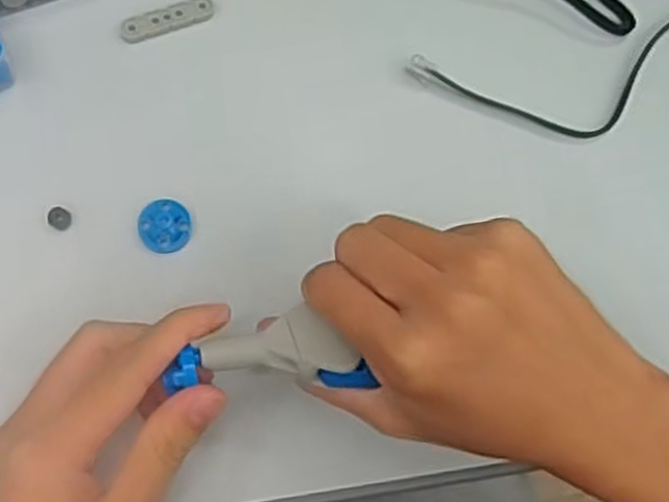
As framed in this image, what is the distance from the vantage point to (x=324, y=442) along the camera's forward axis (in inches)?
13.30

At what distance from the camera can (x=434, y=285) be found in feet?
0.866

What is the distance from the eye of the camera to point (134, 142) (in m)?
0.370

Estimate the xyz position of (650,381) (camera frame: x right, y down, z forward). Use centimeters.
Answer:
(10.3, 4.2, 29.7)

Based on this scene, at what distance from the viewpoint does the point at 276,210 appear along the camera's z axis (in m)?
0.378

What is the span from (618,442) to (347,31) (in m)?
0.219

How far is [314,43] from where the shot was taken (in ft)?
1.279

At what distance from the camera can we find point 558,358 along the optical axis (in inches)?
11.01

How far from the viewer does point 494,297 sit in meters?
0.264

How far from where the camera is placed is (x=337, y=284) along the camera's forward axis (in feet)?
0.946

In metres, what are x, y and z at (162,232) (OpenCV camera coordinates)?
(-0.079, -0.009, 0.344)

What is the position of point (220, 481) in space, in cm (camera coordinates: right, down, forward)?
(-4.8, 9.2, 32.0)

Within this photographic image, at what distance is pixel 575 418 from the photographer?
281 mm
